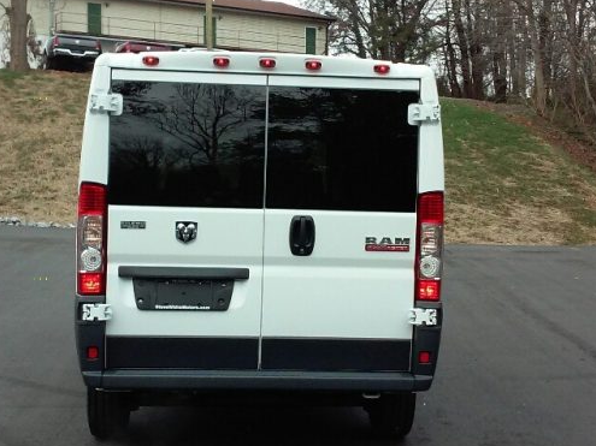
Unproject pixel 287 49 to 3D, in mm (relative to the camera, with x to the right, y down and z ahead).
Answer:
(-676, -10759, 57408)

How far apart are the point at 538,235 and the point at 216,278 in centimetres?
1781

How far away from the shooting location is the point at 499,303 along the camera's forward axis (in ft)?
40.3

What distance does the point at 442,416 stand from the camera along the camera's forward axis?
706 centimetres

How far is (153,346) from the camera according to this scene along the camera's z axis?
214 inches

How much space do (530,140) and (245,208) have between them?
2752cm

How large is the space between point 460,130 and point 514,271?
17.0 m

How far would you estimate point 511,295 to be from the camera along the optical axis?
1303cm

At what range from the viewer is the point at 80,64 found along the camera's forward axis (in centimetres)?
3865

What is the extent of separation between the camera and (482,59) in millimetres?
44694

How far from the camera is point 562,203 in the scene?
25376mm

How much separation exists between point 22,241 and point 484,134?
19243 mm

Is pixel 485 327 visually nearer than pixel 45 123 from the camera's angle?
Yes

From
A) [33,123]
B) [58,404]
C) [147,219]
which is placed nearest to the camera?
[147,219]

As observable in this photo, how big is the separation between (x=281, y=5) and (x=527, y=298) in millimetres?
50247

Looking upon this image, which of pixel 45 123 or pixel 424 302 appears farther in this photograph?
pixel 45 123

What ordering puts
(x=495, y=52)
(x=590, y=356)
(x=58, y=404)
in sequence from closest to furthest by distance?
(x=58, y=404)
(x=590, y=356)
(x=495, y=52)

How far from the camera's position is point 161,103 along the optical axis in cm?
541

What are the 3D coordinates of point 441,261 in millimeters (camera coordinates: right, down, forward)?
(862, 232, 5599)

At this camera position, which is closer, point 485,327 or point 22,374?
point 22,374

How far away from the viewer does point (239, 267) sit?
5452mm

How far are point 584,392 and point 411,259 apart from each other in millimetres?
3208

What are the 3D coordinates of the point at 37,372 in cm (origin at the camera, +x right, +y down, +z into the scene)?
(-225, 129, 795)
